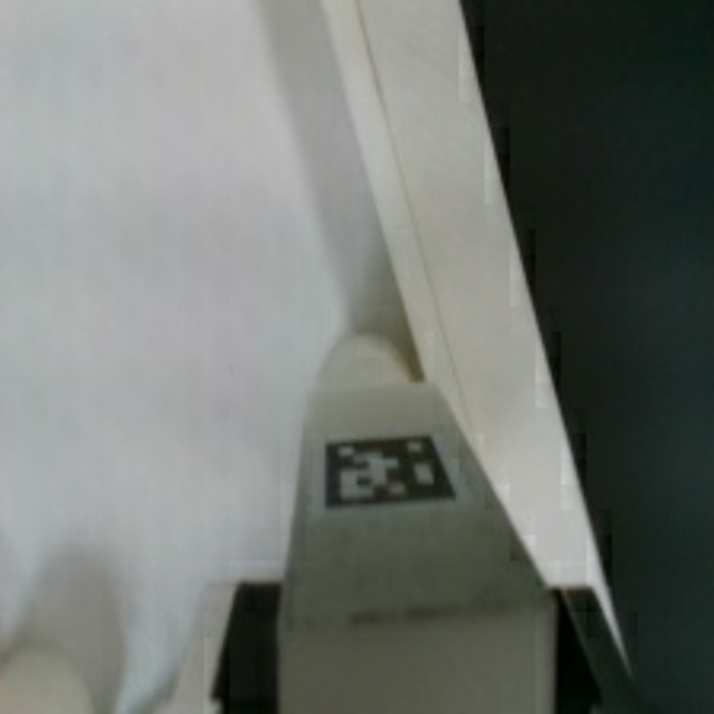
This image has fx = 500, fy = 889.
Distance of the spot at pixel column 186, row 326 from the lens, in meters?
Answer: Around 0.145 meters.
In this picture, how far from the camera is the spot at pixel column 151, row 145, in meters?
Answer: 0.139 meters or so.
From the camera's point of view, is the spot at pixel column 572, row 553 or the spot at pixel column 199, row 559 farther away?
Answer: The spot at pixel column 199, row 559 is the farther one.
Based on this photo, what's the distance between the spot at pixel column 199, row 559 and the spot at pixel column 173, row 68, in meters?
Answer: That's roughly 0.081 meters.
